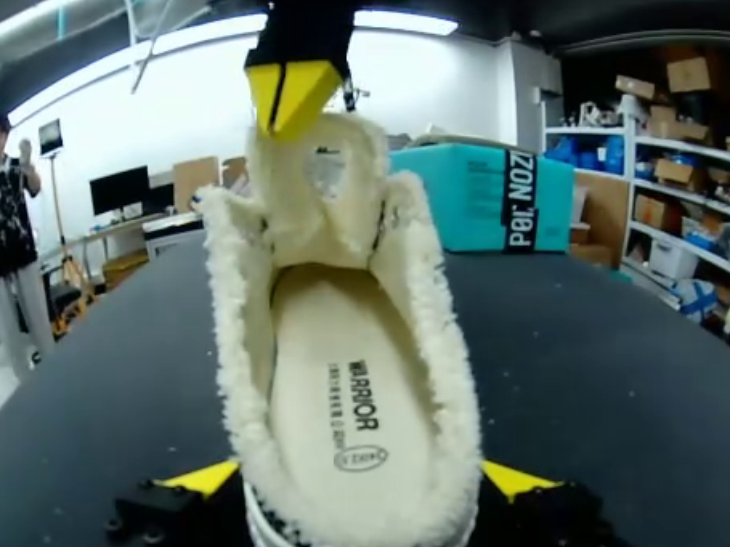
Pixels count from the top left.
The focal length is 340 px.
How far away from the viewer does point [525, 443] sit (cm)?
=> 12.2cm.
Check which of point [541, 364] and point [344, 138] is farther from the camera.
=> Point [541, 364].
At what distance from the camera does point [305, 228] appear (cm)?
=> 15.6cm.
